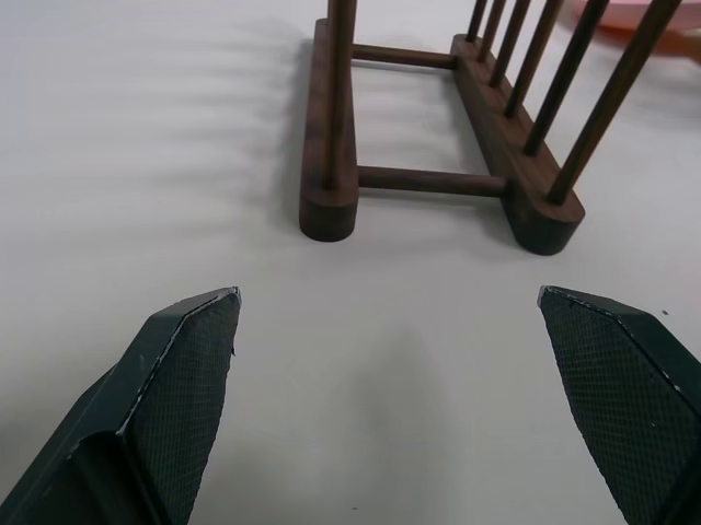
Let me know the depth of the surface at [176, 197]. [cm] Roughly is fine. Tell me briefly.

That's 18 centimeters.

The surface at [202, 340] and the surface at [303, 198]: which is further from the camera? Tell me briefly.

Looks like the surface at [303, 198].

What's the depth to the surface at [387, 368] in cm? Roughly is fine. Tell me briefly.

About 14 centimeters.

Work out how far the surface at [450, 510] is from the camera's viewpoint. [cm] Roughly is fine. Tell me briefly.

Somewhere near 11 centimeters.

Check whether the distance from the camera to the surface at [670, 363] is below 4 centimeters. Return a boolean.

False

